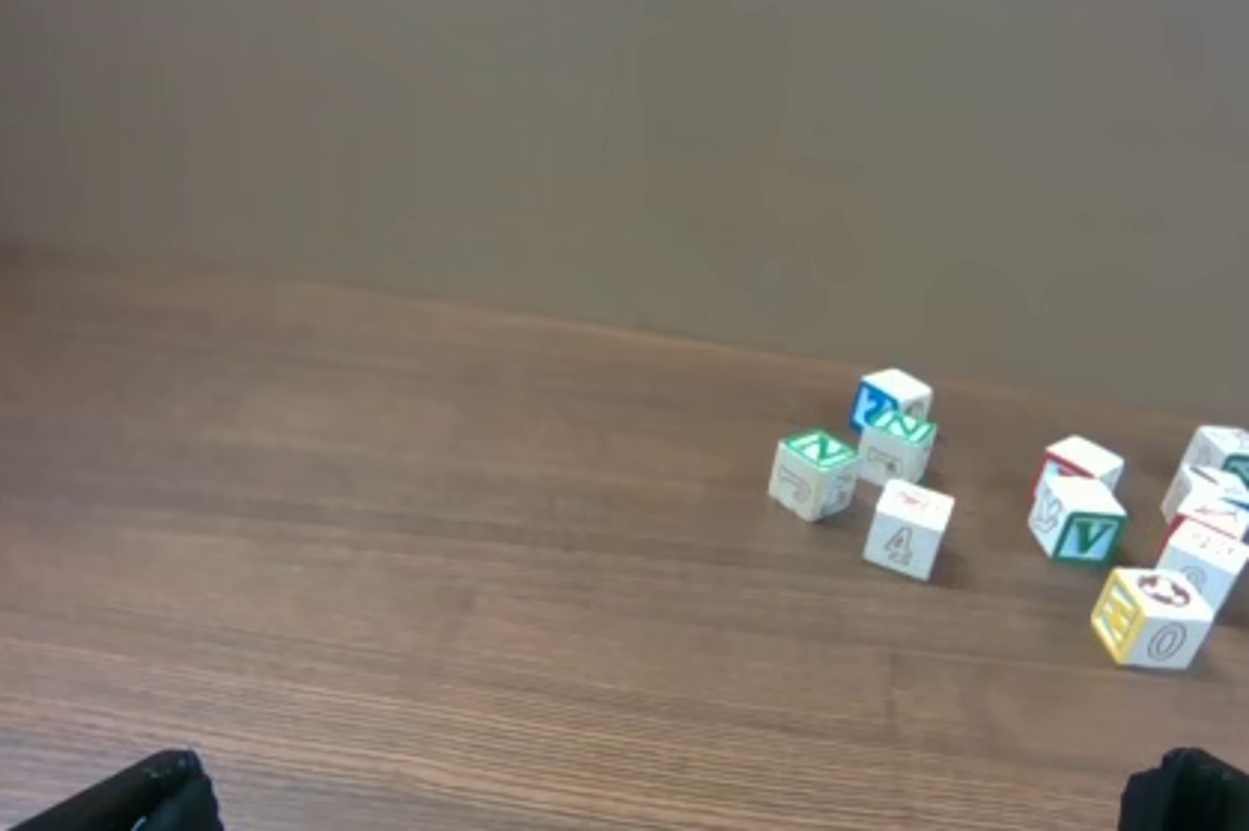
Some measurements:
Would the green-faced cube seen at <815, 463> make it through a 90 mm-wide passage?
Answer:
yes
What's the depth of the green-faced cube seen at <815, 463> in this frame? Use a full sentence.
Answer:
The camera sees the green-faced cube seen at <815, 463> at a depth of 444 mm.
